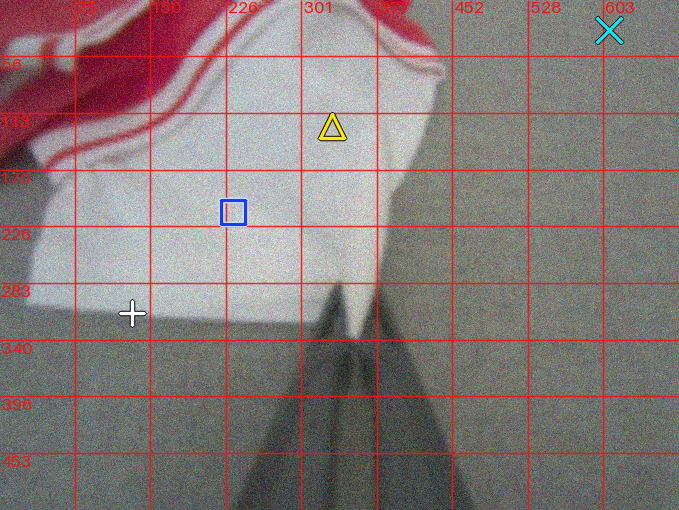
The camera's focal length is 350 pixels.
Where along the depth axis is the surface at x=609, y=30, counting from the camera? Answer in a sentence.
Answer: The estimated depth of the surface at x=609, y=30 from the camera is 17.4 cm.
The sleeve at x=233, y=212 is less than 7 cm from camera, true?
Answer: no
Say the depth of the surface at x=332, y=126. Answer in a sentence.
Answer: The distance between the lens and the surface at x=332, y=126 is 10.4 cm.
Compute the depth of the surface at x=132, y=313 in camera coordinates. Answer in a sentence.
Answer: Relative to the camera, the surface at x=132, y=313 sits at a depth of 10.0 cm.
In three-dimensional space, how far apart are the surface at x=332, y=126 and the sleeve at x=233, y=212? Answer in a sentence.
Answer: The estimated distance from the sleeve at x=233, y=212 to the surface at x=332, y=126 is 3.9 cm.
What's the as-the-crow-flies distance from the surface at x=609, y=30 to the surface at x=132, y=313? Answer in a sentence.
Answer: The direct distance between the surface at x=609, y=30 and the surface at x=132, y=313 works out to 25.9 cm.
